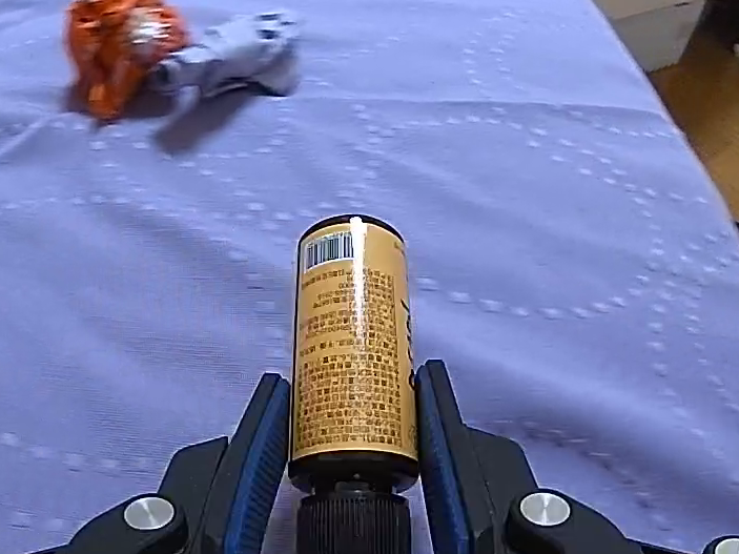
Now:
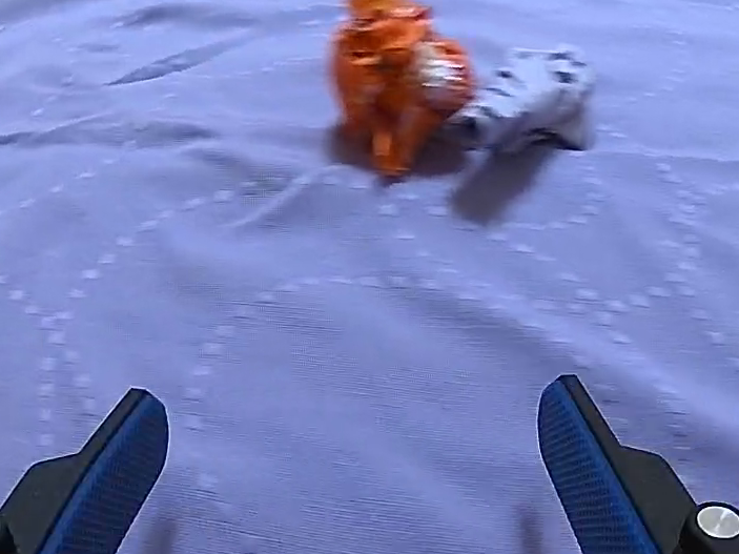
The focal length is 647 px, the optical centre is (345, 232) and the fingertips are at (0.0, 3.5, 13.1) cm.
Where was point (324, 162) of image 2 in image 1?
[57, 111]
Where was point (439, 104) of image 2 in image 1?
[146, 58]
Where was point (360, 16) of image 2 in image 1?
out of view
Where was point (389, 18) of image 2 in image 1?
out of view
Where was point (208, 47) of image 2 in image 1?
out of view
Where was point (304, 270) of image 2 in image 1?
[28, 194]
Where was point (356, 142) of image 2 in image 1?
[82, 94]
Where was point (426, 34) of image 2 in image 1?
[144, 1]
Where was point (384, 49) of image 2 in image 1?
[103, 14]
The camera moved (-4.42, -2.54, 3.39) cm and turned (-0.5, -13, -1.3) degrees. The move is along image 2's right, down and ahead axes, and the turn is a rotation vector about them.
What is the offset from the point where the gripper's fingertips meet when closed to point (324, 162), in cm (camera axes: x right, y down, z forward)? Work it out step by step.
Same point in image 1: (57, 111)
Lens distortion: too large to triangulate
Estimated depth ≈ 19.2 cm
Right of the camera = (x - centre x) · depth / focal length = (324 - 345) · 19.2 / 647 = -0.6 cm
Down from the camera = (y - centre y) · depth / focal length = (162 - 232) · 19.2 / 647 = -2.1 cm
From the fingertips = (right, down, depth) - fingertips = (-0.6, -2.1, 19.2) - (0.0, 3.5, 13.1) = (-0.6, -5.6, 6.1) cm
Between the fingers? no
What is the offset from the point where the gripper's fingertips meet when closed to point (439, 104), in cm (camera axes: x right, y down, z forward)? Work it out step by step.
Same point in image 1: (146, 58)
Lens distortion: too large to triangulate
Estimated depth ≈ 18.2 cm
Right of the camera = (x - centre x) · depth / focal length = (439 - 345) · 18.2 / 647 = 2.6 cm
Down from the camera = (y - centre y) · depth / focal length = (104 - 232) · 18.2 / 647 = -3.6 cm
From the fingertips = (right, down, depth) - fingertips = (2.6, -3.6, 18.2) - (0.0, 3.5, 13.1) = (2.6, -7.1, 5.1) cm
Between the fingers? no
